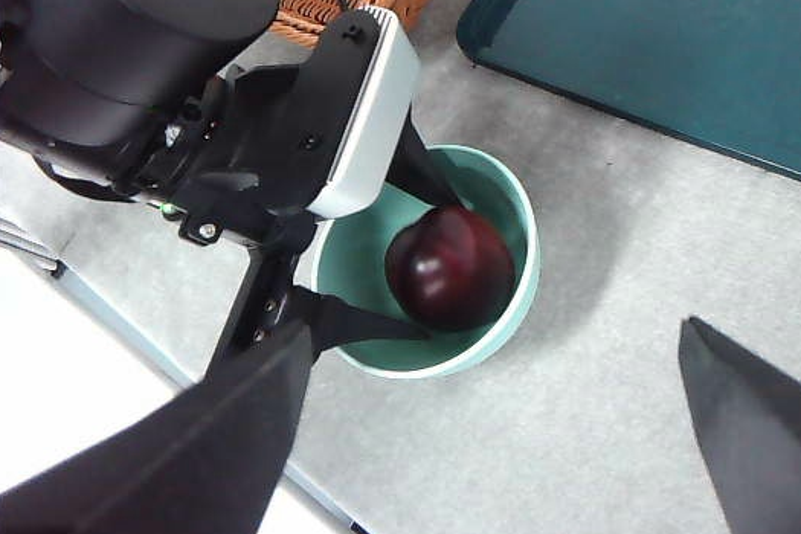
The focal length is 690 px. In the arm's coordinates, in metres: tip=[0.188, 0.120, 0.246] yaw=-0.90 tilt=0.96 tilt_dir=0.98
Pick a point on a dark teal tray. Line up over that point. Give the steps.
Dark teal tray: at (710, 12)
Where the gripper would land: (688, 483)
Gap right in the picture ≈ 0.046 m
Gap up in the picture ≈ 0.244 m
Picture right, in the arm's axes = (cos(yaw), sin(yaw)) = (cos(-0.90), sin(-0.90)) = (0.622, -0.783)
Picture up, in the arm's axes = (-sin(yaw), cos(yaw)) = (0.783, 0.622)
Move = gap right × picture right + gap up × picture up = 0.046 × (0.622, -0.783) + 0.244 × (0.783, 0.622) = (0.220, 0.116) m
New position = tip + move = (0.188, 0.120) + (0.220, 0.116) = (0.408, 0.236) m
Length of the move = √(0.220² + 0.116²) = 0.249 m
Lined up already (within 0.02 m)? 0.249 ≥ 0.02, so no
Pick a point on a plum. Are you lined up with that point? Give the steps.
Plum: at (450, 267)
Where the gripper would land: (688, 483)
Gap right in the picture ≈ -0.079 m
Gap up in the picture ≈ 0.081 m
Picture right, in the arm's axes = (cos(yaw), sin(yaw)) = (cos(-0.90), sin(-0.90)) = (0.622, -0.783)
Picture up, in the arm's axes = (-sin(yaw), cos(yaw)) = (0.783, 0.622)
Move = gap right × picture right + gap up × picture up = -0.079 × (0.622, -0.783) + 0.081 × (0.783, 0.622) = (0.014, 0.112) m
New position = tip + move = (0.188, 0.120) + (0.014, 0.112) = (0.202, 0.232) m
Length of the move = √(0.014² + 0.112²) = 0.113 m
Lined up (within 0.02 m)? 0.113 ≥ 0.02, so no
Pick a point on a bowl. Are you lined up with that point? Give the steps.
Bowl: at (354, 258)
Where the gripper would land: (688, 483)
Gap right in the picture ≈ -0.139 m
Gap up in the picture ≈ 0.099 m
Picture right, in the arm's axes = (cos(yaw), sin(yaw)) = (cos(-0.90), sin(-0.90)) = (0.622, -0.783)
Picture up, in the arm's axes = (-sin(yaw), cos(yaw)) = (0.783, 0.622)
Move = gap right × picture right + gap up × picture up = -0.139 × (0.622, -0.783) + 0.099 × (0.783, 0.622) = (-0.009, 0.170) m
New position = tip + move = (0.188, 0.120) + (-0.009, 0.170) = (0.179, 0.290) m
Length of the move = √((-0.009)² + 0.170²) = 0.170 m
Lined up (within 0.02 m)? 0.170 ≥ 0.02, so no
